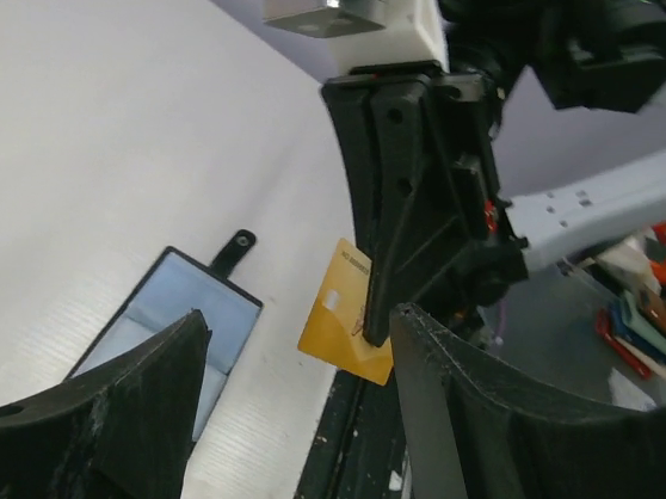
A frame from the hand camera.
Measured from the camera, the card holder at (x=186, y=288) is 404 mm away.
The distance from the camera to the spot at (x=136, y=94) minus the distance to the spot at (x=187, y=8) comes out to -134 mm.
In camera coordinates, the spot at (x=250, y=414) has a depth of 378 mm.
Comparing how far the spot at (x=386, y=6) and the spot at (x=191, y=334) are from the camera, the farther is the spot at (x=386, y=6).
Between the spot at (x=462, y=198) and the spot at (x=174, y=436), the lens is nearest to the spot at (x=174, y=436).
